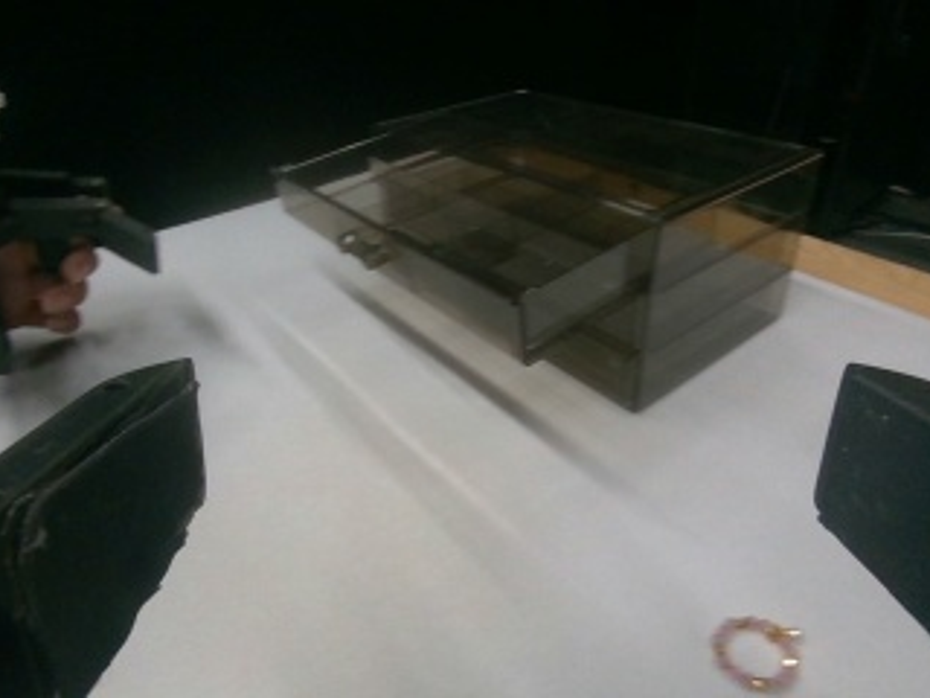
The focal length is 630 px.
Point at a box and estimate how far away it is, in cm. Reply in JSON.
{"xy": [527, 225], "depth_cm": 31.8}
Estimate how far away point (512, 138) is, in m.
0.465
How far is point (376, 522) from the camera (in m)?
0.277
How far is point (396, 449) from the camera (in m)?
0.315
